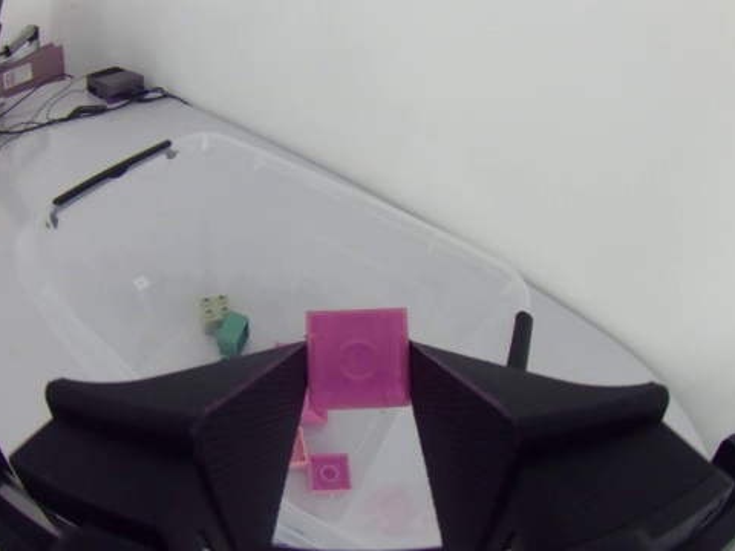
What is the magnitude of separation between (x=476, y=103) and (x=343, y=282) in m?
0.324

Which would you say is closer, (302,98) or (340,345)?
(340,345)

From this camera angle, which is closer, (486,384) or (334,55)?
(486,384)

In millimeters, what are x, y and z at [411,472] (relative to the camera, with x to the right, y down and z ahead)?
(39, 175, 272)

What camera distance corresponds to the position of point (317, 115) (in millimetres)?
557

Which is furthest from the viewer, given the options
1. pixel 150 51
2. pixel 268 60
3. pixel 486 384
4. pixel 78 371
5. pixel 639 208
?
pixel 150 51

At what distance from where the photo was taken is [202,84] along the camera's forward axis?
0.658 meters

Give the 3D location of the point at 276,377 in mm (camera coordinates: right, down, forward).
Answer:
(-19, 22, 71)

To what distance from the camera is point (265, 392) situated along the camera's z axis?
64 mm

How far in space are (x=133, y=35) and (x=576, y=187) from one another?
1211 millimetres

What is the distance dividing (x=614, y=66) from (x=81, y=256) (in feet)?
1.837

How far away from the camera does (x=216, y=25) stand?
545 millimetres

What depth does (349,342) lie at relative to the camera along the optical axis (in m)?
0.102

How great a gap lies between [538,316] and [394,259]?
0.322m

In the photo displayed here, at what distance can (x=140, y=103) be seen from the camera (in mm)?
679

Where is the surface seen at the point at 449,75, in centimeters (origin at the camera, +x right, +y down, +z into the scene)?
(11.3, -27.0, 40.8)

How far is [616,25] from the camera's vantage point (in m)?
0.250

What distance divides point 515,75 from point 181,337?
493 millimetres

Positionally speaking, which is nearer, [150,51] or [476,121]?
[476,121]

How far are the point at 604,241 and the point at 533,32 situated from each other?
0.298m

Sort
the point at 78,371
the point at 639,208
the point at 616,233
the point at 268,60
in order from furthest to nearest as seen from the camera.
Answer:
the point at 268,60
the point at 616,233
the point at 639,208
the point at 78,371

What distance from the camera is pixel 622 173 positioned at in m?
0.350

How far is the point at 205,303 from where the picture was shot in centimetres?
31.7
